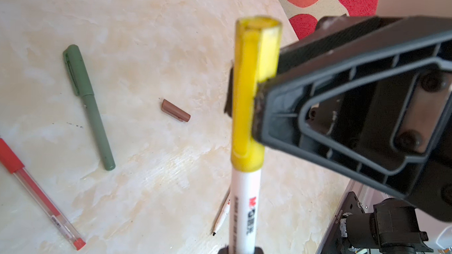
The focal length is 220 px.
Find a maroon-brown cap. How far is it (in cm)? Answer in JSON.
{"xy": [176, 110], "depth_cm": 30.7}
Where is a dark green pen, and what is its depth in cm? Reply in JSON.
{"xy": [90, 108], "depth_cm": 24.2}
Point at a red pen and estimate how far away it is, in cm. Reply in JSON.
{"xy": [15, 166], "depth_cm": 19.3}
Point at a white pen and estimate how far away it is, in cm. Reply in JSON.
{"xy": [244, 208], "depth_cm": 7.2}
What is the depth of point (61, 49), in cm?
25.1
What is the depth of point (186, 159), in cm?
30.4
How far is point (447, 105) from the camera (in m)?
0.077
